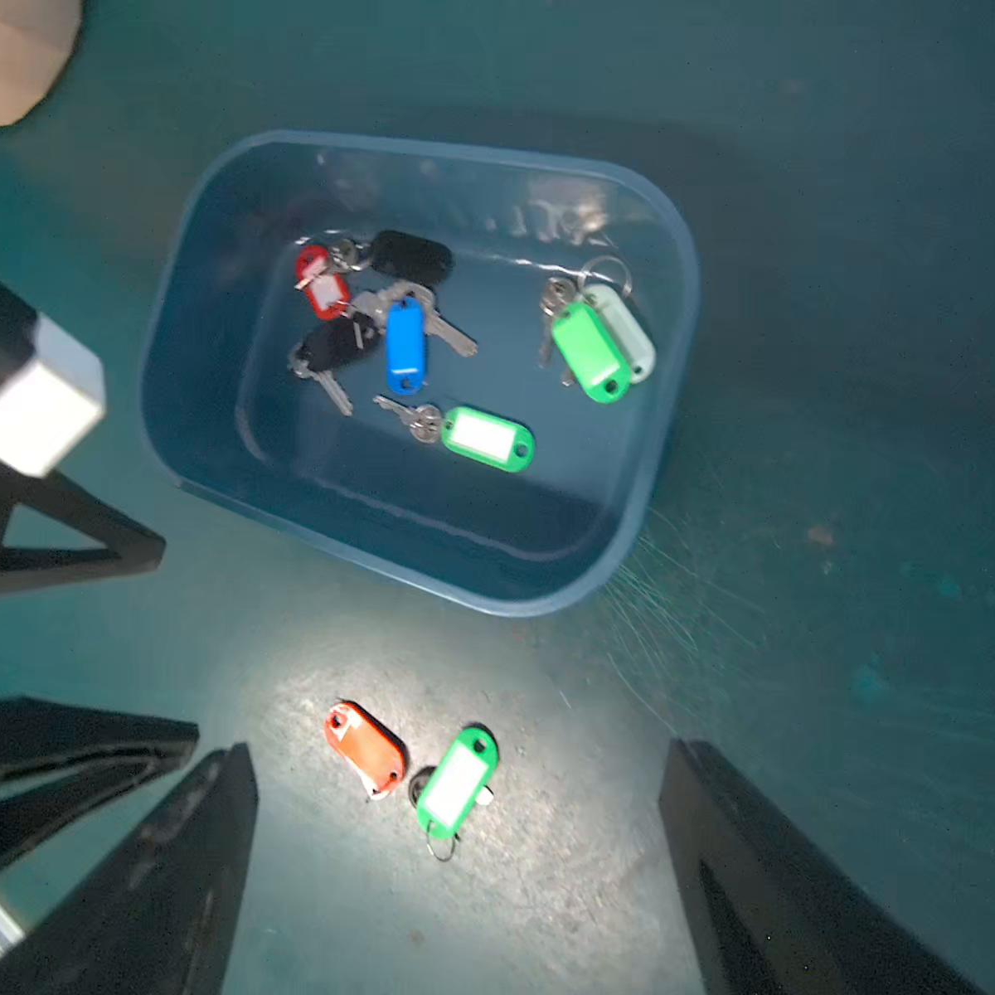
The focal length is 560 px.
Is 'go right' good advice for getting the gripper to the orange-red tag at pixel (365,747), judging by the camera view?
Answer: no
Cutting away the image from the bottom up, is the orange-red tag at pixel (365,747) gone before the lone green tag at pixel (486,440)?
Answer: yes
